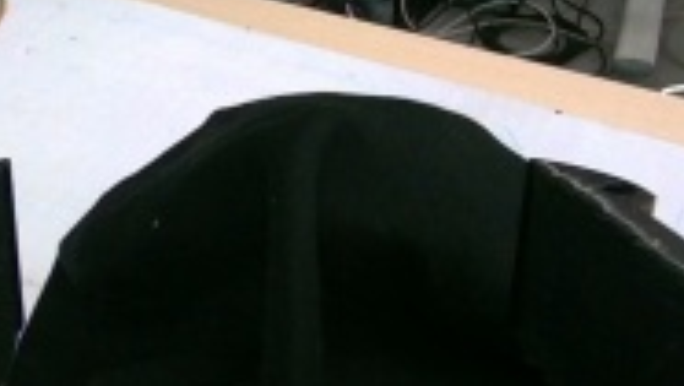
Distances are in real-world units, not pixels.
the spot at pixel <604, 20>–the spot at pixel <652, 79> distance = 0.25 metres
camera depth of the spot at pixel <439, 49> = 0.51 metres
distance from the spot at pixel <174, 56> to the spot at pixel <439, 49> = 0.16 metres
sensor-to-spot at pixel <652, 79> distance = 1.66 metres
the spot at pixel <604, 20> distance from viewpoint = 1.85 metres
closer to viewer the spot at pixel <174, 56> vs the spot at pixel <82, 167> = The spot at pixel <82, 167>
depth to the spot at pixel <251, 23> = 0.54 metres
